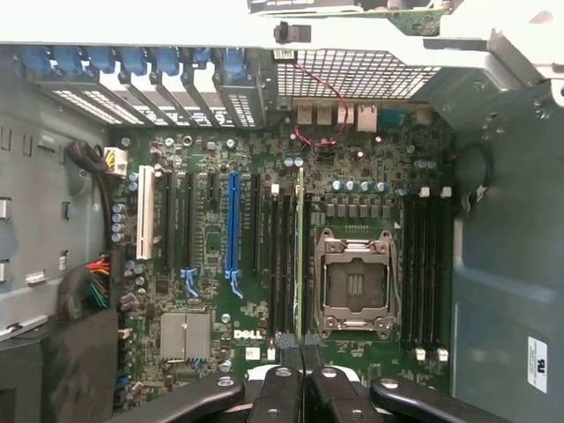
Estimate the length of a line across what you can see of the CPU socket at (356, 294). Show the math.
Real size ≈ 8.4 cm
Opposite edges: (356, 330), (358, 240)
Size in the image = √((358 - 356)² + (330 - 240)²) = 90 px
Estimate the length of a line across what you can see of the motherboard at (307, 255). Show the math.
Real size ≈ 30.1 cm
Opposite edges: (125, 265), (447, 249)
Size in the image = √((447 - 125)² + (265 - 249)²) = 322 px
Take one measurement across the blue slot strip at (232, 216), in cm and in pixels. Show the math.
Real size ≈ 10.8 cm
Opposite edges: (231, 174), (234, 293)
Size in the image = √((234 - 231)² + (293 - 174)²) = 119 px
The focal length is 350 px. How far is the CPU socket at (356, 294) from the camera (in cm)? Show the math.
Distance = focal length × real size / size in the image = 350 × 8.4 / 90 = 32.7 cm
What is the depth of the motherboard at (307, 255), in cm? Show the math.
Distance = focal length × real size / size in the image = 350 × 30.1 / 322 = 32.7 cm
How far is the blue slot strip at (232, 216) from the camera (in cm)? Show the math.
Distance = focal length × real size / size in the image = 350 × 10.8 / 119 = 31.8 cm
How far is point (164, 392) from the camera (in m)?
0.326
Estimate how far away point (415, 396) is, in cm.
8.5
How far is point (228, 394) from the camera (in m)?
0.084
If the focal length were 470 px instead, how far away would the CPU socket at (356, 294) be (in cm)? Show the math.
Distance = focal length × real size / size in the image = 470 × 8.4 / 90 = 43.9 cm
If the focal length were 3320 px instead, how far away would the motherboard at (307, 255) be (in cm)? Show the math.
Distance = focal length × real size / size in the image = 3320 × 30.1 / 322 = 310.3 cm
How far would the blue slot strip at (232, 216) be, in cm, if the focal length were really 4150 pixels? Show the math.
Distance = focal length × real size / size in the image = 4150 × 10.8 / 119 = 376.6 cm
